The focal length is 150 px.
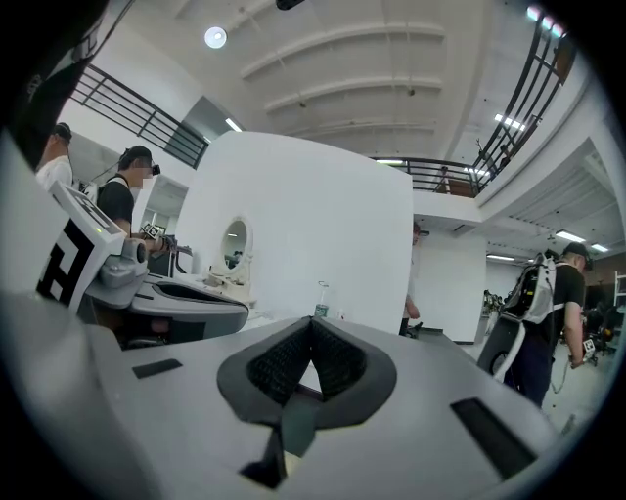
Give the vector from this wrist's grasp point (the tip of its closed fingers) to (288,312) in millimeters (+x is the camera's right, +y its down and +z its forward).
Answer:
(-187, 467, 1000)

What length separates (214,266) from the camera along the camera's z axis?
5.104ft

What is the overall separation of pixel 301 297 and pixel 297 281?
128 millimetres

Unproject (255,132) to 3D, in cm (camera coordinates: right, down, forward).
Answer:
(-90.8, -185.0, 192.5)

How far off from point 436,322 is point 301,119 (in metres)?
6.949

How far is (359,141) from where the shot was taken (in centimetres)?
440.0

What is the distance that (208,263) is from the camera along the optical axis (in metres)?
1.663

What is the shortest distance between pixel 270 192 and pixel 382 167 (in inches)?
43.61

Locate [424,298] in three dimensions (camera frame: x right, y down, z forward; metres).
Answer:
(2.481, 1.123, 2.705)

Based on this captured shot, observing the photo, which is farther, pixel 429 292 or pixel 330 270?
pixel 429 292

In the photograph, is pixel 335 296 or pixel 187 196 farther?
pixel 187 196

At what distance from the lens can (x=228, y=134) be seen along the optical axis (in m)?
2.360

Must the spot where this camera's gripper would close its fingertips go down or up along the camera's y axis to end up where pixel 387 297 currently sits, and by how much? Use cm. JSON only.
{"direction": "down", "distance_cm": 28.2}

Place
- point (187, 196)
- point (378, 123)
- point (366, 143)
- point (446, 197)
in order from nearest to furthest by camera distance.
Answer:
point (446, 197) → point (187, 196) → point (378, 123) → point (366, 143)

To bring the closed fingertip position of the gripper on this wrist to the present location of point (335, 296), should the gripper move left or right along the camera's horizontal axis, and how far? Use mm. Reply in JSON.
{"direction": "right", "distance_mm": 176}

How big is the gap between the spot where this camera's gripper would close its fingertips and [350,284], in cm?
96.2

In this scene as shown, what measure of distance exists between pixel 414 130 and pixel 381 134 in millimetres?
1044

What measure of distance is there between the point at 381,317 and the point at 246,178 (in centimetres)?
205.0

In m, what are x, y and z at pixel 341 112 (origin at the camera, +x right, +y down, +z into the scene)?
(0.904, -4.167, 3.569)

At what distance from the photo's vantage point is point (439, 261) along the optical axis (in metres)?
2.708

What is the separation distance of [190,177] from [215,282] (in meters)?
2.817

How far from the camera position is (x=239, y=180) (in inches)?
69.14

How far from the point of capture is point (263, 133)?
182.8 centimetres

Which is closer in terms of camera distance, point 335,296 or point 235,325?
point 235,325

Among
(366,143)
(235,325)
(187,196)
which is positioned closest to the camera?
(235,325)

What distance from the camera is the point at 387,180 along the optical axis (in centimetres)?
104.5

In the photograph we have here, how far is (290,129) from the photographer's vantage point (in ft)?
14.882
